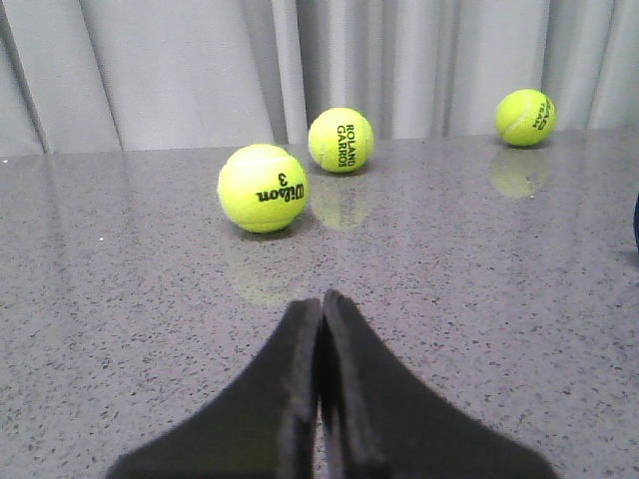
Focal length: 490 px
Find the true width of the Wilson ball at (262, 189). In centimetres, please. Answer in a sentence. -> The Wilson ball at (262, 189) is approximately 6.8 cm in width.
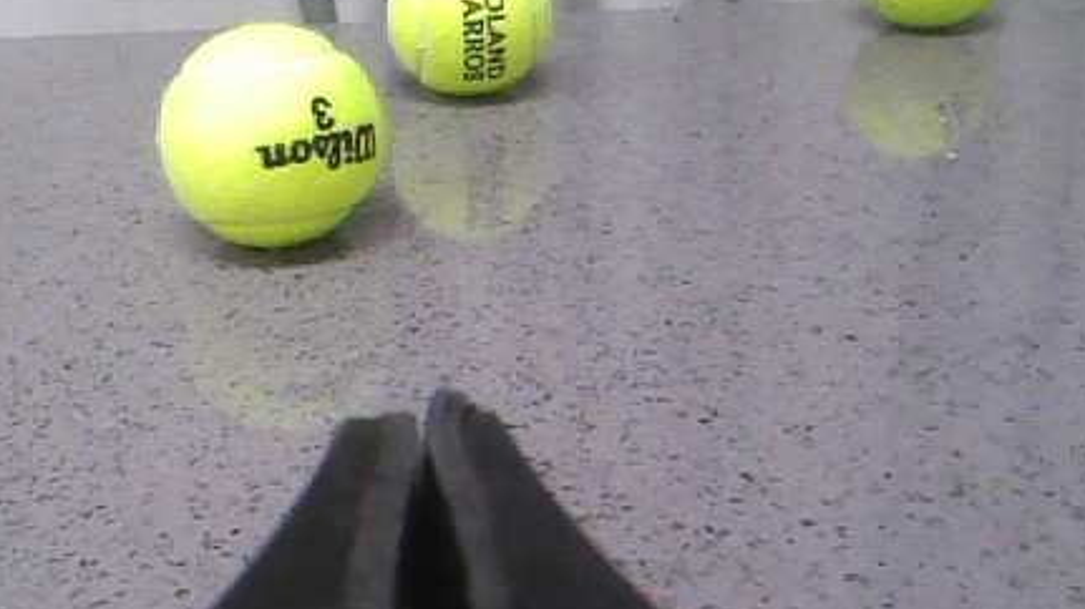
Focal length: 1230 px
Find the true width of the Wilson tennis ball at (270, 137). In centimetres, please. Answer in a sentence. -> The Wilson tennis ball at (270, 137) is approximately 6.8 cm in width.
